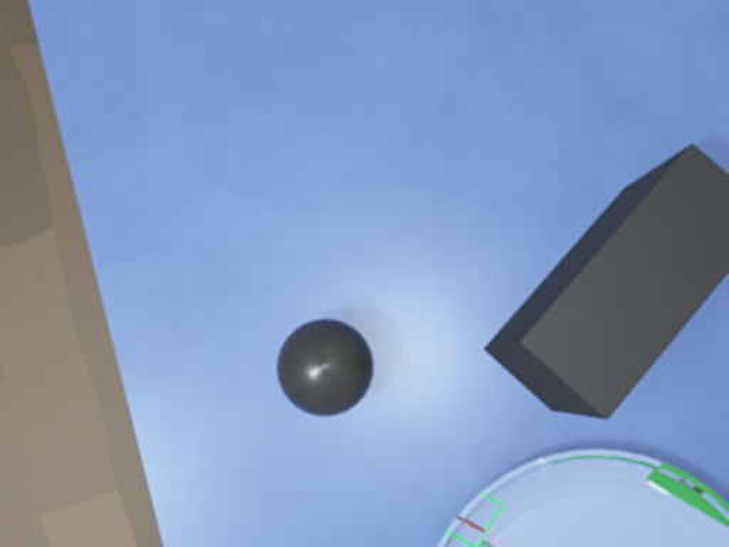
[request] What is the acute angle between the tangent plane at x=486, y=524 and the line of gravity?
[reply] 70°
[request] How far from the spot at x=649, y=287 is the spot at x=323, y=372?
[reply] 13.3 cm
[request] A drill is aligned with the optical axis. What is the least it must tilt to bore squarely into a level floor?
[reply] 9°
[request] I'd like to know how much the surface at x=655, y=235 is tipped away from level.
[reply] 0°
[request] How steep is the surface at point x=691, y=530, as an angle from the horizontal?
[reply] 16°
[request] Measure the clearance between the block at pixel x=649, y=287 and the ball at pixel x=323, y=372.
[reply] 5.4 cm
